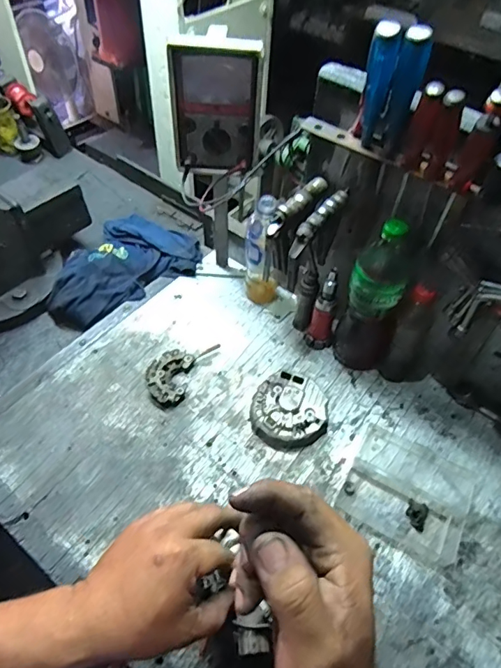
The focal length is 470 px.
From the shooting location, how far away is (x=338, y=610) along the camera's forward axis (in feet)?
0.825

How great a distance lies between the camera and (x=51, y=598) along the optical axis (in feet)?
1.237

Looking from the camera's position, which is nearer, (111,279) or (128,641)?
(128,641)

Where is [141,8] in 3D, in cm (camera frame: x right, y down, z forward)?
(-21.9, -65.6, 95.7)

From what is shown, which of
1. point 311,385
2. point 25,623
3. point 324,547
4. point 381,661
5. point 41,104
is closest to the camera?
point 324,547

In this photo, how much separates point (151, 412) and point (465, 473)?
468 millimetres

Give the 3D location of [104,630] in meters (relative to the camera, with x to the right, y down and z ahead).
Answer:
(-0.109, 0.221, 0.354)

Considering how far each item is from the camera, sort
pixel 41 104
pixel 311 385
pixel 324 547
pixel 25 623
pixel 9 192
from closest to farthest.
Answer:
pixel 324 547
pixel 25 623
pixel 311 385
pixel 9 192
pixel 41 104

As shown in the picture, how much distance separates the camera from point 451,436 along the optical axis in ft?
2.350

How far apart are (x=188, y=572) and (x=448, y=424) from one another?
50.3cm

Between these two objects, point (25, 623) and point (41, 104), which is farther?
point (41, 104)

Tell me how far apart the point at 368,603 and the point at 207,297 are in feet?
2.220

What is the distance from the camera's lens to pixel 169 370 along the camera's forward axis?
30.02 inches

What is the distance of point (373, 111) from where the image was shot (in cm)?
52.3

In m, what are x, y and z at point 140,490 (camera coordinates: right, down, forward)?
(-0.151, 0.215, 0.652)

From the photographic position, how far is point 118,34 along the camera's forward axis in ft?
4.123

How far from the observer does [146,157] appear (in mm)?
1613

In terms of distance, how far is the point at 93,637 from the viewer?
35.2cm

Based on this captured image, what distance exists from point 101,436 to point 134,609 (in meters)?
0.373

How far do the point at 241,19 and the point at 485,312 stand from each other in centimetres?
86.8

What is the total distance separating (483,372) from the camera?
0.715 meters

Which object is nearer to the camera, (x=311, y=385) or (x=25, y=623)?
(x=25, y=623)
